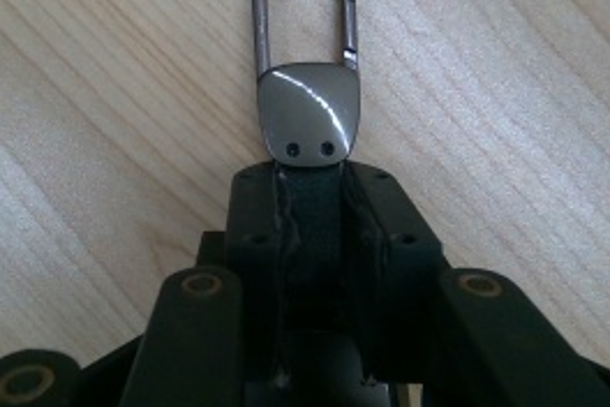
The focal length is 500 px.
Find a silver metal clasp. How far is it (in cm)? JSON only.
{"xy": [306, 89], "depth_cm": 8.4}
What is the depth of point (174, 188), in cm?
11.1
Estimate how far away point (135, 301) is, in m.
0.113
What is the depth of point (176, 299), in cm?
6.5
